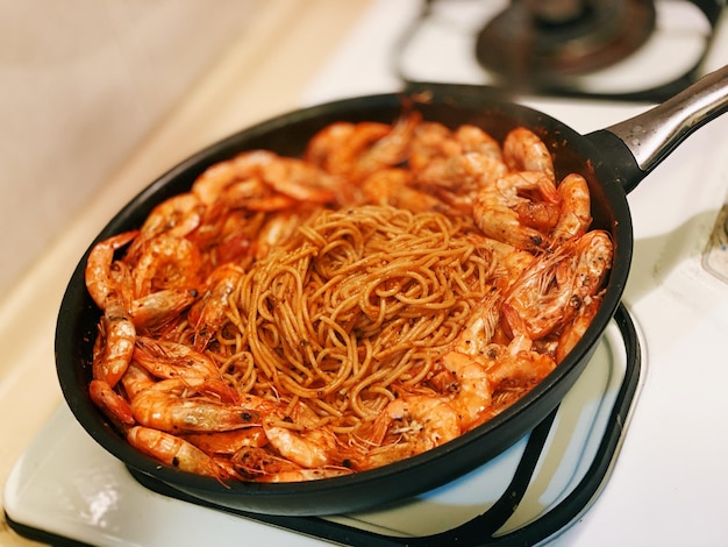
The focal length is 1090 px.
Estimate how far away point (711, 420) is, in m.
0.538
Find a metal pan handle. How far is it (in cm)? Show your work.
Location: (673, 119)
Edge pixels: (629, 149), (727, 83)
Span in the image = √((727 − 629)² + (149 − 83)²) = 118 px
Physical span ≈ 5.9 cm
Distance = focal length × physical span ÷ span in the image = 1090 × 5.9 ÷ 118 = 54.5 cm
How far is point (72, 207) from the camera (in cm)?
72.1
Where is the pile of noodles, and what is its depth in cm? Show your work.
Location: (354, 310)
Edge pixels: (226, 375), (482, 240)
Span in the image = √((482 − 226)² + (375 − 240)²) = 289 px
Physical span ≈ 15.3 cm
Distance = focal length × physical span ÷ span in the image = 1090 × 15.3 ÷ 289 = 57.7 cm
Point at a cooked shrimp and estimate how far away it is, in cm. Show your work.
Location: (187, 410)
Edge pixels: (130, 402), (259, 420)
Span in the image = √((259 − 130)² + (420 − 402)²) = 130 px
Physical span ≈ 6.3 cm
Distance = focal length × physical span ÷ span in the image = 1090 × 6.3 ÷ 130 = 52.8 cm
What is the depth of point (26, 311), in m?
0.678
